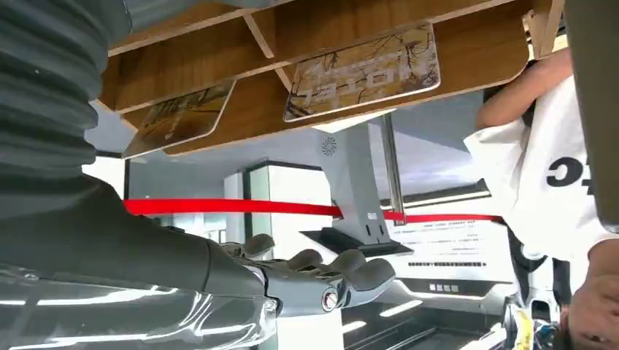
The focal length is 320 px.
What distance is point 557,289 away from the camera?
4.741 feet

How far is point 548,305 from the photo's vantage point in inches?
56.23

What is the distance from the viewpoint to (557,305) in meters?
1.420

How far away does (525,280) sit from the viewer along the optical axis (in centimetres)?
155.8
